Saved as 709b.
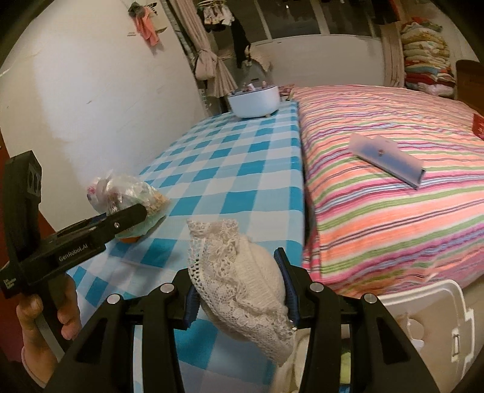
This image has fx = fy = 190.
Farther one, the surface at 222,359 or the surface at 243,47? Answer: the surface at 243,47
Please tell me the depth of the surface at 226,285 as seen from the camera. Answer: 0.072 meters
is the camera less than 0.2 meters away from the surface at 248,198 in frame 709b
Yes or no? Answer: no
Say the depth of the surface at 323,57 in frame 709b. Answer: 1.696 meters
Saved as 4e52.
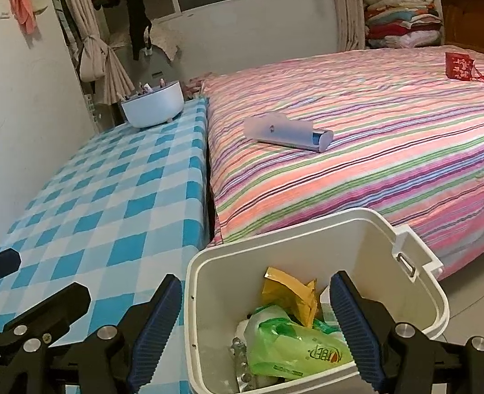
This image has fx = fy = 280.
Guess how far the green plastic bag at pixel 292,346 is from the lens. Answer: 0.218 meters
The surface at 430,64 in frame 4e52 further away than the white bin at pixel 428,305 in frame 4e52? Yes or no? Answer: yes
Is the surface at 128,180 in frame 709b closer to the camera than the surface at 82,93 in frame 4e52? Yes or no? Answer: yes
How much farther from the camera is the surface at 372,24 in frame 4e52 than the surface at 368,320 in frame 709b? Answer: 2.103 meters
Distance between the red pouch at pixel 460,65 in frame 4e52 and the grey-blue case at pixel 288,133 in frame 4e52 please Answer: 0.792 meters
